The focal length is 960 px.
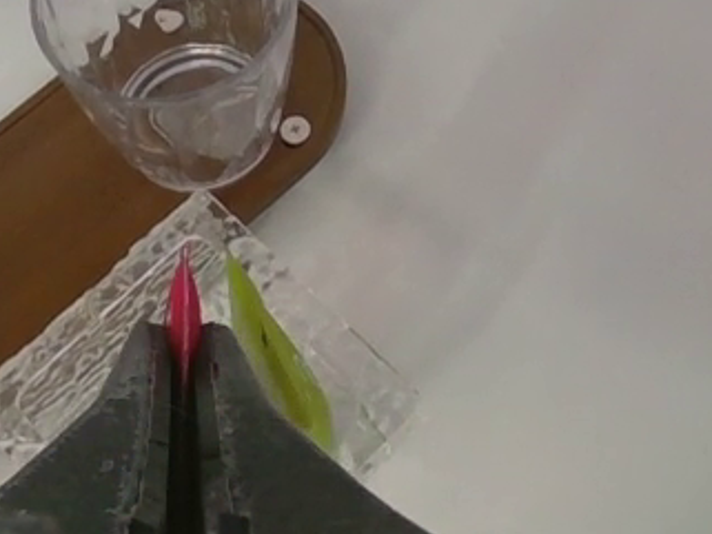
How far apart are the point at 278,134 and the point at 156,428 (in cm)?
28.0

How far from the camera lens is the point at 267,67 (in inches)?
11.38

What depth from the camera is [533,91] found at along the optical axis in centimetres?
40.8

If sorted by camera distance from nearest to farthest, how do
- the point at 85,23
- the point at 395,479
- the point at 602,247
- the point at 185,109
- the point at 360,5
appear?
the point at 185,109 → the point at 85,23 → the point at 395,479 → the point at 602,247 → the point at 360,5

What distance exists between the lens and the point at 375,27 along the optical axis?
0.418 metres

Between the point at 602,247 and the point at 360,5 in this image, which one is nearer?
the point at 602,247

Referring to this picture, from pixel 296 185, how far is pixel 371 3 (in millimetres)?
93

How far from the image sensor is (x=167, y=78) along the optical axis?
0.363 meters

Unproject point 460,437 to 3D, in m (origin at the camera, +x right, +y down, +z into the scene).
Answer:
(0.035, 0.061, 0.359)

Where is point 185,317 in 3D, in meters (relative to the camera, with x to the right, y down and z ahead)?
(-0.025, 0.007, 0.134)

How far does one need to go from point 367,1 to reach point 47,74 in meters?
0.145

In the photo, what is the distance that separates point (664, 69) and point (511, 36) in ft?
0.204

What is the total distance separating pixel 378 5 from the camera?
0.422 metres

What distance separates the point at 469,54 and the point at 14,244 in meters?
0.205

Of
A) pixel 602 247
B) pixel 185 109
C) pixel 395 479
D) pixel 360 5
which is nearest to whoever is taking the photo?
pixel 185 109

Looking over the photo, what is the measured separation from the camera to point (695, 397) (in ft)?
1.202

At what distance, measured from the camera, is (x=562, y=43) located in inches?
16.39

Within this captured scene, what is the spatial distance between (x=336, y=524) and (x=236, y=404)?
3.1 centimetres

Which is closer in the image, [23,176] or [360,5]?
[23,176]

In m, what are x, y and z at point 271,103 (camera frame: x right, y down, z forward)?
(-0.029, -0.055, 0.317)

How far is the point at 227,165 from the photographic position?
34.1 centimetres

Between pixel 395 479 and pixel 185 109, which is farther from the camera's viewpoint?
pixel 395 479

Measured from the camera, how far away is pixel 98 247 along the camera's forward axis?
353 millimetres
